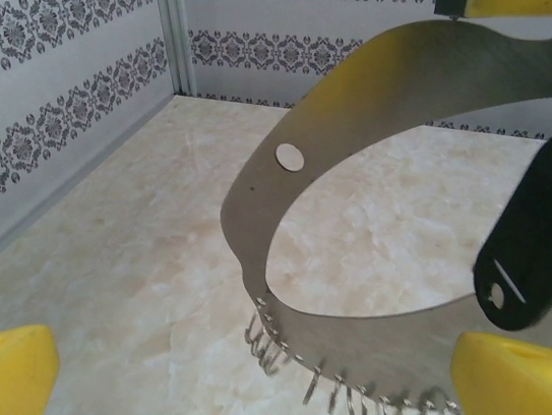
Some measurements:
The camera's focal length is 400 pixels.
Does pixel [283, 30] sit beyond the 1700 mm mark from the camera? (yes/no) No
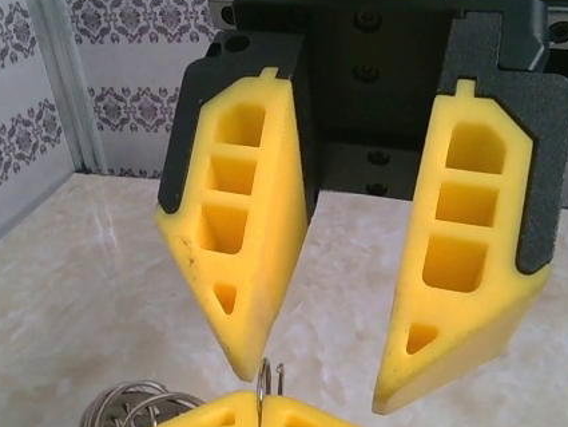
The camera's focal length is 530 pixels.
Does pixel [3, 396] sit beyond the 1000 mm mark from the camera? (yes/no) No
